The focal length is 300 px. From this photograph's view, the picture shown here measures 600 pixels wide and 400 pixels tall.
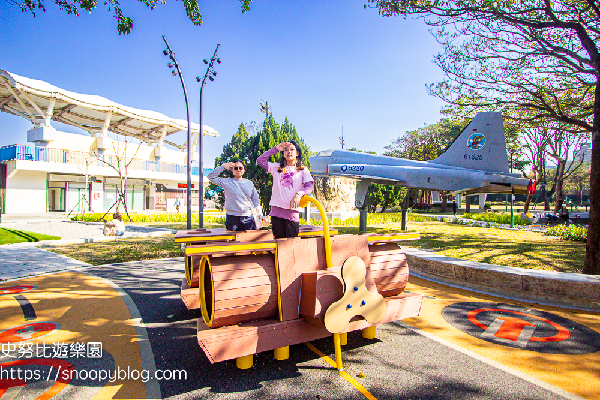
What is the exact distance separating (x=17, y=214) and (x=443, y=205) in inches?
1673

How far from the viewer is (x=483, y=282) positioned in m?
5.38

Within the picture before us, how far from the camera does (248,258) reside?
2762 mm

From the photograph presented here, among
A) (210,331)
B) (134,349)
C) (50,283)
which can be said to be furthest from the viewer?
(50,283)

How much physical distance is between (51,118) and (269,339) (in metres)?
39.9

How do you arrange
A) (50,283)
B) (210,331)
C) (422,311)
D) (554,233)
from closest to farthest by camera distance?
(210,331), (422,311), (50,283), (554,233)

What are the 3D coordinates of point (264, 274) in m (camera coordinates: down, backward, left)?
(0.67, -2.71, 0.31)

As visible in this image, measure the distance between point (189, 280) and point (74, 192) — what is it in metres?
34.9

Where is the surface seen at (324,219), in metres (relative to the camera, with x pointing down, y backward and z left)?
(0.18, -2.76, -0.23)

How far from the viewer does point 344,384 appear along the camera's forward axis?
8.32ft

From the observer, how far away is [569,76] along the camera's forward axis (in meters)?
11.1

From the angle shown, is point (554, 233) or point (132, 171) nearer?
point (554, 233)

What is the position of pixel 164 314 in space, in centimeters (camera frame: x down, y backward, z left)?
(158, -416, 187)

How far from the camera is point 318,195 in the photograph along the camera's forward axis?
20.9 m

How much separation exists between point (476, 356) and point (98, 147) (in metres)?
39.3

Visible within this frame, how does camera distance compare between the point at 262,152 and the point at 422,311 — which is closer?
the point at 422,311

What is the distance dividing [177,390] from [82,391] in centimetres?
75

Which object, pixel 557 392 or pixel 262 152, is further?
pixel 262 152

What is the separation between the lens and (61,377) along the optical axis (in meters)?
2.62

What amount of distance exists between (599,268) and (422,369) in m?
5.51

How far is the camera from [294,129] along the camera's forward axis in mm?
23125

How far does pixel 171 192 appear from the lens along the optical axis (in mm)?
39625

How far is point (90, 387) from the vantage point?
2.49 m
